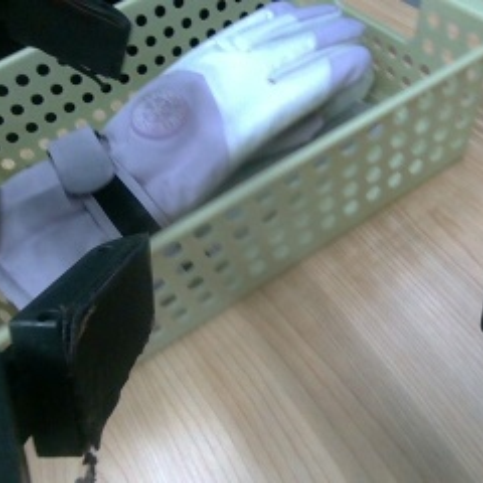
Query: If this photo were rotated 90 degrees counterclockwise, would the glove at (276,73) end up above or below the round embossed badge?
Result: above
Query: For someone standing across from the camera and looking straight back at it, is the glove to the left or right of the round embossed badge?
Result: left
